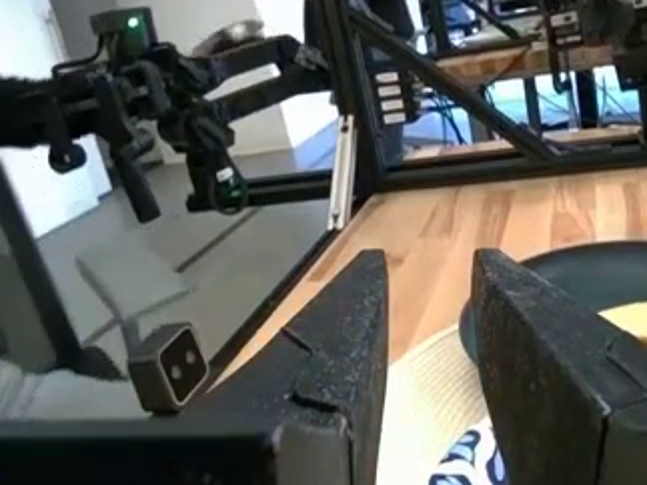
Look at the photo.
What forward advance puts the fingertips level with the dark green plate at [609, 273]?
Approximately 0.323 meters

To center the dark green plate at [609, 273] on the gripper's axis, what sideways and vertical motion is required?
Right 0.147 meters; down 0.174 meters

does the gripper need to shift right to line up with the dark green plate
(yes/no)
Yes

